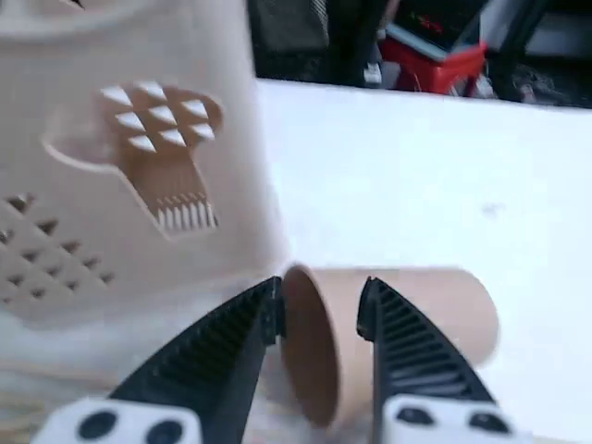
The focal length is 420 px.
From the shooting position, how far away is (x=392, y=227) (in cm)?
29.7

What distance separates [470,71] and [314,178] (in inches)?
39.56

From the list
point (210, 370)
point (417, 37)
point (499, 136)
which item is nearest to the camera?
point (210, 370)

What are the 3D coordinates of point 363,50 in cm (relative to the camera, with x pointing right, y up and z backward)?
(9.6, 27.7, -67.2)

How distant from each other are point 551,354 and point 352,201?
0.516 feet

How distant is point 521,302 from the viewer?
0.266m

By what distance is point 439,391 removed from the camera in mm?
82

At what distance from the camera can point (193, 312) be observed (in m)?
0.234

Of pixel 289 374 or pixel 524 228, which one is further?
pixel 524 228

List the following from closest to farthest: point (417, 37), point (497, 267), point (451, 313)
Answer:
point (451, 313) < point (497, 267) < point (417, 37)

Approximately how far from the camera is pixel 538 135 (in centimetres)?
40.3

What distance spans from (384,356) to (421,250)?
0.202m

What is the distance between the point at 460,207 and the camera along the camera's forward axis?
0.320 m

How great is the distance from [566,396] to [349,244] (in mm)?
148

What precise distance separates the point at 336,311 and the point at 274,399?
0.260 feet

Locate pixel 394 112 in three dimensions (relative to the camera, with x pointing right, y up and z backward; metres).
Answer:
(0.086, 0.105, -0.399)

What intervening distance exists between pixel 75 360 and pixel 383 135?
0.286 metres

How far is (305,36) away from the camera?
0.669 meters

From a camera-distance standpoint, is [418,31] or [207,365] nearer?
[207,365]

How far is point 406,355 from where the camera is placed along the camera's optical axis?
0.308ft

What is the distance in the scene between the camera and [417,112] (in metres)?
0.404

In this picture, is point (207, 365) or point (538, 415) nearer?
point (207, 365)

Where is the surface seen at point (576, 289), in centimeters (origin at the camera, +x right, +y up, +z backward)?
(18.2, -4.5, -28.0)
